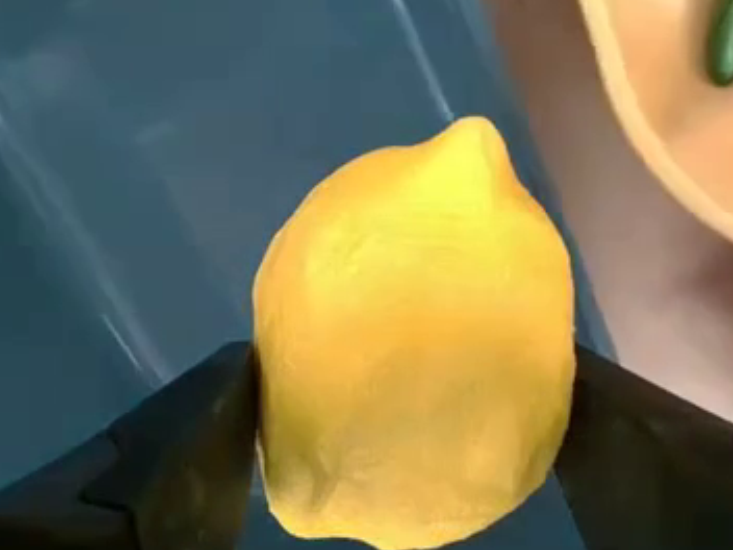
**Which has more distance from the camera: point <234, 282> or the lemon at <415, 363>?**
Point <234, 282>.

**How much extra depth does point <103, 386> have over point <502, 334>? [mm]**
108 millimetres.

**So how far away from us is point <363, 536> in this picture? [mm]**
94 millimetres.

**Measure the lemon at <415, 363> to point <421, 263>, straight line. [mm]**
12 millimetres.

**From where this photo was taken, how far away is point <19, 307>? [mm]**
172 millimetres.

